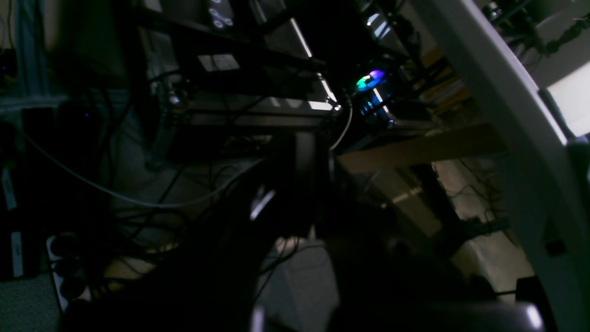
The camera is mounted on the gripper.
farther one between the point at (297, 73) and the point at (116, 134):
the point at (297, 73)
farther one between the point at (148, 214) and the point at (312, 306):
the point at (312, 306)
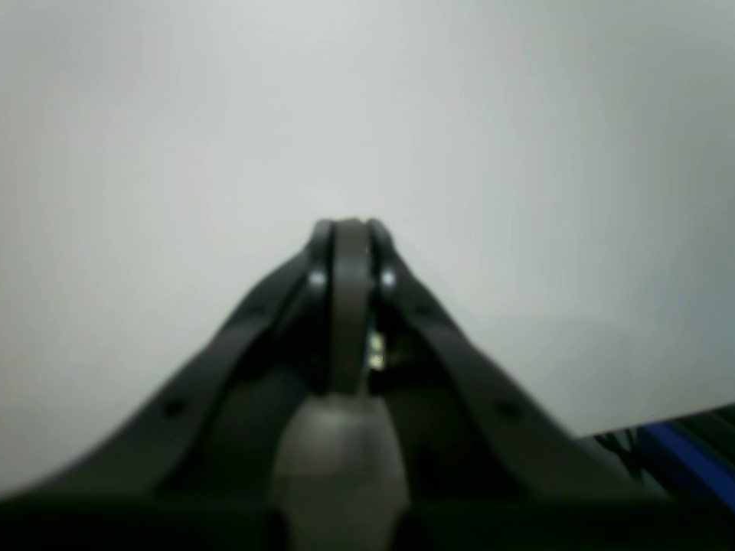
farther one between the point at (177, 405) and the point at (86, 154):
the point at (86, 154)
